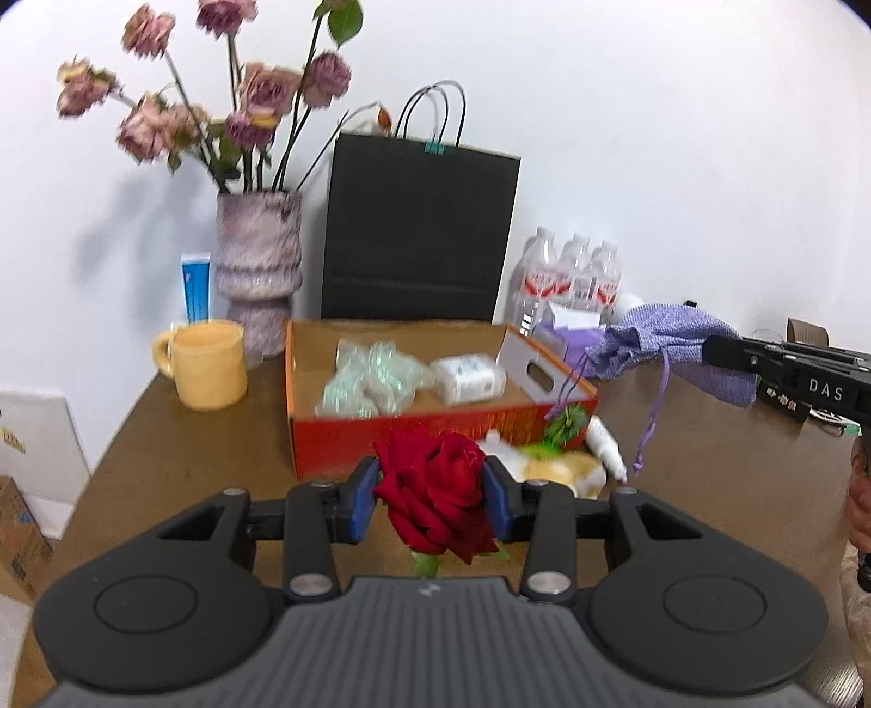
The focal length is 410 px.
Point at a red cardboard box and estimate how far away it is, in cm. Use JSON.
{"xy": [327, 446], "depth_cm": 34.4}
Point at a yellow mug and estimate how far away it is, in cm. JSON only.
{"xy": [204, 355], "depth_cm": 40.5}
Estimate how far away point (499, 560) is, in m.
0.302
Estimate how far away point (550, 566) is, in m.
0.065
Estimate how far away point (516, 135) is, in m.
0.611
